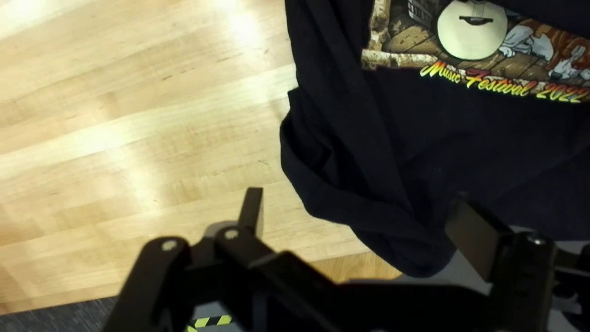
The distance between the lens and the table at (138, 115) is 13.6 in.
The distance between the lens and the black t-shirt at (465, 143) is 11.6 in.
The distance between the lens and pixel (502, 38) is 10.7 in.
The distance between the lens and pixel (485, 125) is 11.4 in.
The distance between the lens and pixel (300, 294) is 3.3 in.
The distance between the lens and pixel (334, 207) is 11.9 in.
